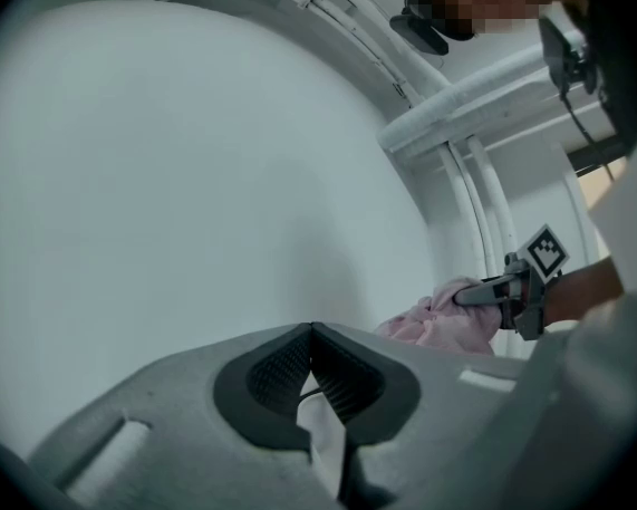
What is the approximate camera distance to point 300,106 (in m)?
0.487

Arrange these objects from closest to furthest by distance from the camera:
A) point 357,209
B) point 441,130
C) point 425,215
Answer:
point 357,209, point 441,130, point 425,215

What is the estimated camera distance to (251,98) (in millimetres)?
360

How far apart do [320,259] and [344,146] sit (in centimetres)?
49.8

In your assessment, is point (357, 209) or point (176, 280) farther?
point (357, 209)

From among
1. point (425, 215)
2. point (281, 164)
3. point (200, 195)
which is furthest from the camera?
point (425, 215)

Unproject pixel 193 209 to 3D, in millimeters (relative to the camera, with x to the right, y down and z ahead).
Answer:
(-220, -79, 248)

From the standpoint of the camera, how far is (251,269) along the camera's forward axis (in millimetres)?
302

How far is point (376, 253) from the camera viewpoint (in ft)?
1.921

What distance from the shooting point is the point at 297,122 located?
45.9cm

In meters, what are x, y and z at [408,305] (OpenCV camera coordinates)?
(0.407, 0.229, 0.700)

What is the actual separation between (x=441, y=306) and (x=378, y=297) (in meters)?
0.315

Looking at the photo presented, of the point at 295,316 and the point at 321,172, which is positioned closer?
the point at 295,316

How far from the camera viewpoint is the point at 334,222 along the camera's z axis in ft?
1.545

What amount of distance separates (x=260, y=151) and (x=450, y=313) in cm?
51.2

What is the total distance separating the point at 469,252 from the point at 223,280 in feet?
4.524

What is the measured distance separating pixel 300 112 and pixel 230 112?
27.4cm

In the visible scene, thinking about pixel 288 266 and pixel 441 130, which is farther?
pixel 441 130

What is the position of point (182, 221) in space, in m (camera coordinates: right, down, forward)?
(-0.230, -0.055, 0.234)

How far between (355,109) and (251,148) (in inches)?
33.97

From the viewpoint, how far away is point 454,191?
839mm

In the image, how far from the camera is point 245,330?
0.273m

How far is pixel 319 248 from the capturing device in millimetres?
418
